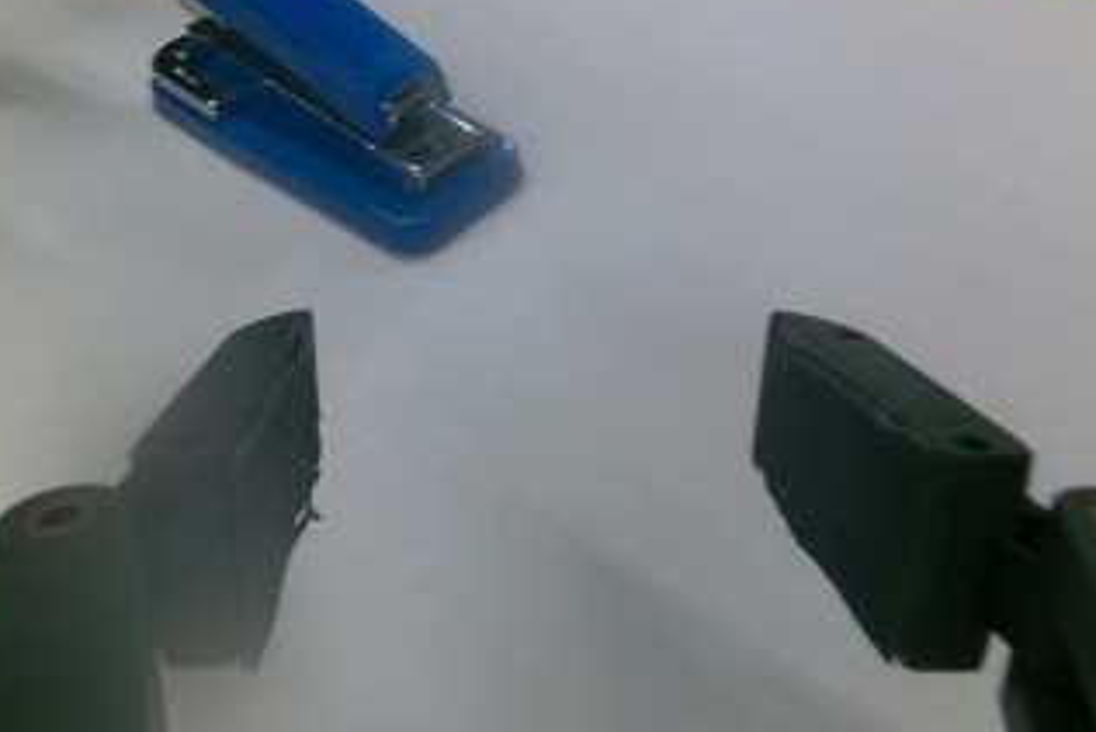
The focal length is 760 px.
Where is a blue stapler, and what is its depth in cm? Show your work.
Pixel: (296, 81)
Edges: (247, 162), (366, 8)
Span in pixels = √((366 − 247)² + (162 − 8)²) = 195 px
Real span ≈ 5.7 cm
Depth = focal length × real span ÷ span in pixels = 760 × 5.7 ÷ 195 = 22.2 cm
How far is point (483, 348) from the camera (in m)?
0.179
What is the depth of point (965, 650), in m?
0.072
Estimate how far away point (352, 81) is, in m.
0.192
